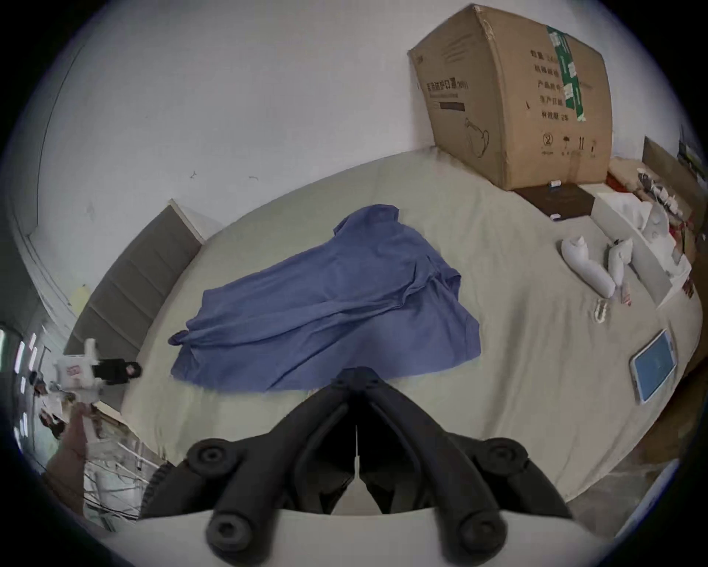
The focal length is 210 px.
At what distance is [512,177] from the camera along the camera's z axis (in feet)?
1.25

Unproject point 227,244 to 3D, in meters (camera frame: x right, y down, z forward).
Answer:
(-0.568, -0.178, 0.825)

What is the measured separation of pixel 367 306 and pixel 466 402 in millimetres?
192

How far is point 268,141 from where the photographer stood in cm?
79.7

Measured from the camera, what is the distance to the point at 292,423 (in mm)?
63

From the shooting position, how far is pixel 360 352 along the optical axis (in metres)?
0.27

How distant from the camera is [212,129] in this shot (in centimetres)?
69.1

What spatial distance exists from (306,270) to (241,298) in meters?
0.19

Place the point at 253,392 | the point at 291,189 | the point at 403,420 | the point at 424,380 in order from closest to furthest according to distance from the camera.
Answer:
the point at 403,420
the point at 424,380
the point at 253,392
the point at 291,189

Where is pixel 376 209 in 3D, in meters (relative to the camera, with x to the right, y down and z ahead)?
(0.052, -0.175, 0.468)

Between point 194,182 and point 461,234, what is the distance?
4.328 ft

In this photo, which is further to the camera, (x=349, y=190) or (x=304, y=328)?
(x=349, y=190)

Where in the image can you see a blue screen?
[652,363]

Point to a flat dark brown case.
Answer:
[555, 200]

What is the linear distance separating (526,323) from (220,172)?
1.32 m

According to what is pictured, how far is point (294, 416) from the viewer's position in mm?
67

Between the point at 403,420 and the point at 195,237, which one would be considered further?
the point at 195,237

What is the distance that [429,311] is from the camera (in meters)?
0.28

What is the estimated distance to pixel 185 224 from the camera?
1014 millimetres
